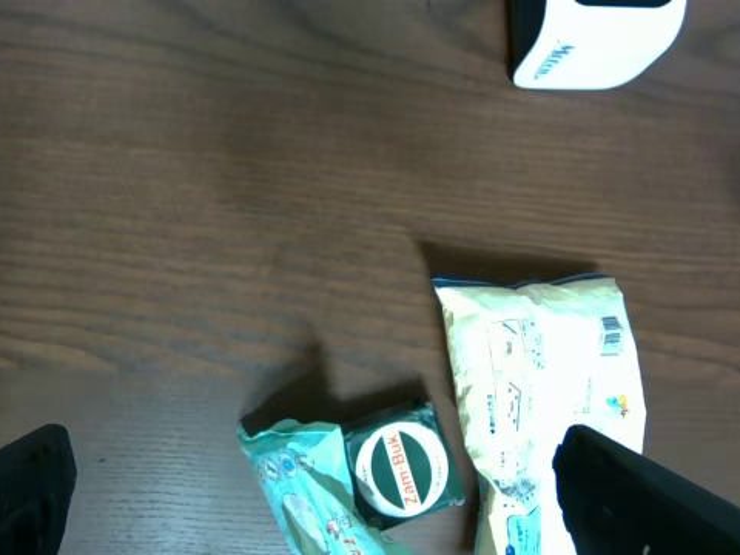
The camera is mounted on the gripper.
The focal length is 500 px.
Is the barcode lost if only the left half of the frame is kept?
Yes.
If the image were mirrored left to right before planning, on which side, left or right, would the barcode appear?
Left.
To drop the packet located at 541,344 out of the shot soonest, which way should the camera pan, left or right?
Left.
